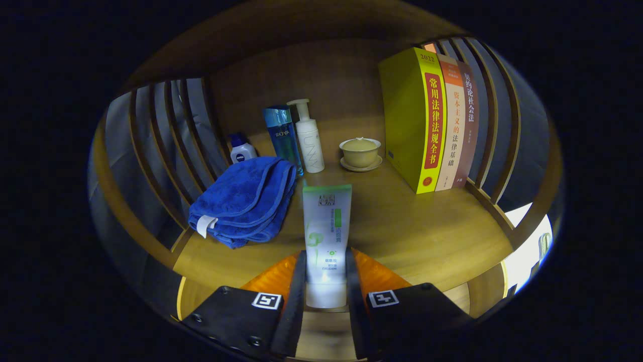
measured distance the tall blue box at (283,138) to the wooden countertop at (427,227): 346 mm
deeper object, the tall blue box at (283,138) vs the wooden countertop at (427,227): the tall blue box
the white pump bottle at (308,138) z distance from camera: 372 mm
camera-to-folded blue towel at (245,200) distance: 240 mm
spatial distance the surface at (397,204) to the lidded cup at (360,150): 153 mm
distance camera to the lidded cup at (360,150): 338 mm
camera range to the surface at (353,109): 364 mm
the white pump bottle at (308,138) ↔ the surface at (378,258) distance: 321 mm
